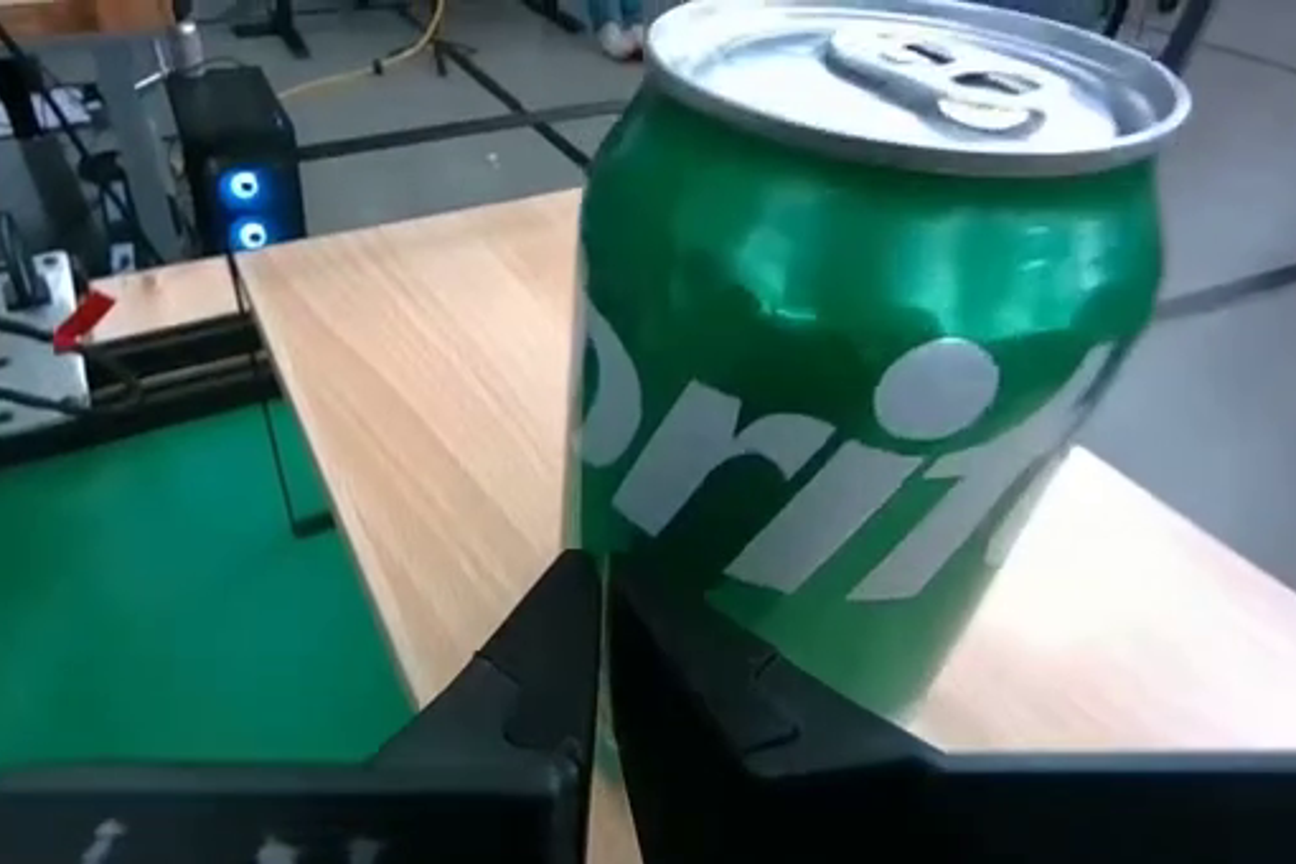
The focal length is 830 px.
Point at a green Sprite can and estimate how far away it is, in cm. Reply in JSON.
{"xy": [872, 237], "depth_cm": 8.4}
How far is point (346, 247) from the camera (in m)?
0.309
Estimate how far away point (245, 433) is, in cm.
45.3
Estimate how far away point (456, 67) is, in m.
3.564
